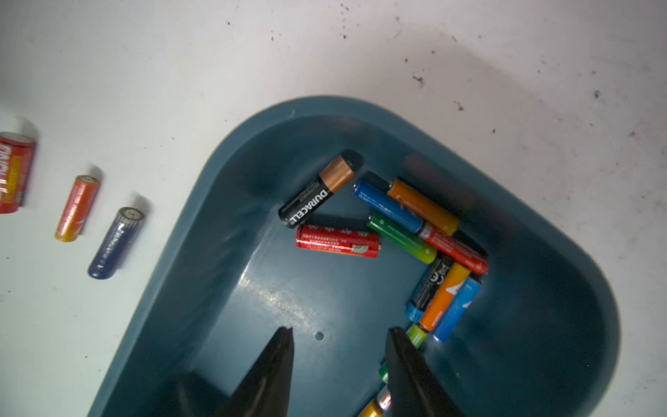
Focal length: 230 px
| the point at (425, 375) ↔ the point at (138, 114) distance (centimetres) | 18.5 |
| est. distance the point at (158, 291) to the point at (416, 108) (centimetres) | 14.4 |
| the point at (165, 190) camera range (centimetres) | 14.6 |
